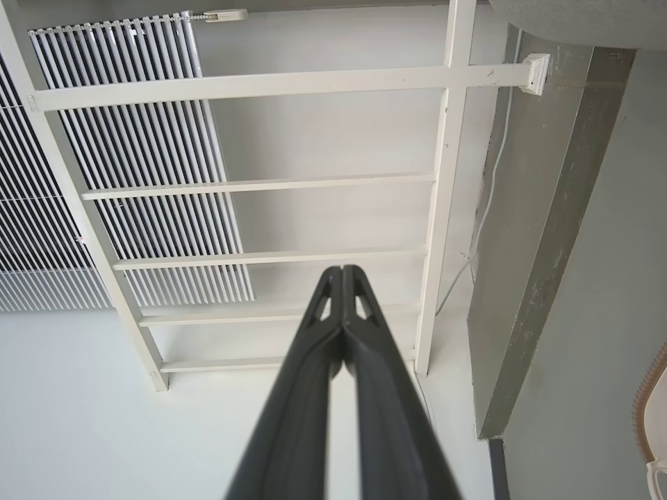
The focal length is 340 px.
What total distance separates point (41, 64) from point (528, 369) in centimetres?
134.1

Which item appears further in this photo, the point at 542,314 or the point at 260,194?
the point at 260,194

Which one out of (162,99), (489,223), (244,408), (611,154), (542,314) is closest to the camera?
(611,154)

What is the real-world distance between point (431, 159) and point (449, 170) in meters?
0.259

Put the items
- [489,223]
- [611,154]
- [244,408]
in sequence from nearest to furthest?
1. [611,154]
2. [489,223]
3. [244,408]

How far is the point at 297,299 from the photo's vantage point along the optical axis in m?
1.123

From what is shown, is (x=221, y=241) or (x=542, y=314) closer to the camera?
(x=542, y=314)

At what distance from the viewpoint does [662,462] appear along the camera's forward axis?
36.2 centimetres

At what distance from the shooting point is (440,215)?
2.586ft

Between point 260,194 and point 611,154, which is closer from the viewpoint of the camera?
point 611,154

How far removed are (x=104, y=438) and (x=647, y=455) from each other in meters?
1.336

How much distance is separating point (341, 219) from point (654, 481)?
34.19 inches

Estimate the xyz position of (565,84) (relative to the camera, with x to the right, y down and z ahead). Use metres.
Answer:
(0.402, -0.287, 0.576)

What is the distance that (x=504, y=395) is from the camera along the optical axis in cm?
93.4

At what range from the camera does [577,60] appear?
0.540 m

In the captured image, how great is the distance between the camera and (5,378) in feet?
3.650

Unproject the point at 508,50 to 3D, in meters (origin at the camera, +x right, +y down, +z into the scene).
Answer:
(0.411, -0.469, 0.783)

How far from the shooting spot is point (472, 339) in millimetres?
1062

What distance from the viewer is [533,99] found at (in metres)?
0.677

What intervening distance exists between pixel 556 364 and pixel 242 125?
0.975 metres

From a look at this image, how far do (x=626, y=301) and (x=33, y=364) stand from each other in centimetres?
165.6

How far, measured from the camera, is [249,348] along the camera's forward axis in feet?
3.569

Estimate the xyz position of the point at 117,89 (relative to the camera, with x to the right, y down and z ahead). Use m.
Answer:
(-0.424, -0.314, 0.650)
